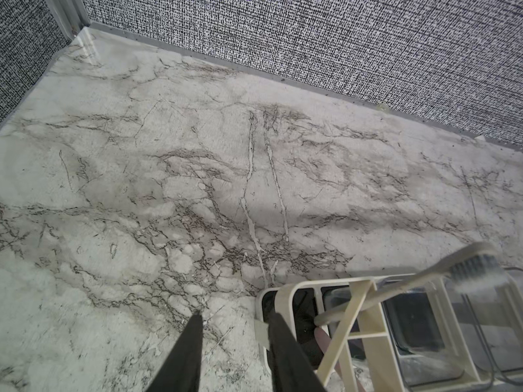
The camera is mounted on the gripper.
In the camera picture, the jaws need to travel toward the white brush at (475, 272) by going up.
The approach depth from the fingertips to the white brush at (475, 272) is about 12mm.
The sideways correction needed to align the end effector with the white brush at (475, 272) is 110mm to the right.
